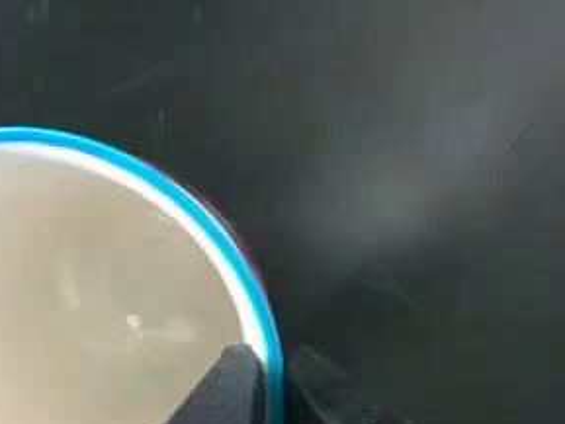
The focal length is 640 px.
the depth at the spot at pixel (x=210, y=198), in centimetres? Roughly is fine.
20 cm

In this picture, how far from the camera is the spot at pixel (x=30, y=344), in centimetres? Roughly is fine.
14 cm

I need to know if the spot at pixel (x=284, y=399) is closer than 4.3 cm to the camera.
No

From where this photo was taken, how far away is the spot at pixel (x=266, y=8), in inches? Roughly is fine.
8 in

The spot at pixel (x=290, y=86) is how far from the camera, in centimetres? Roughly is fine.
20 cm

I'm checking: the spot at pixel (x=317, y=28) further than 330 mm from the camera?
No

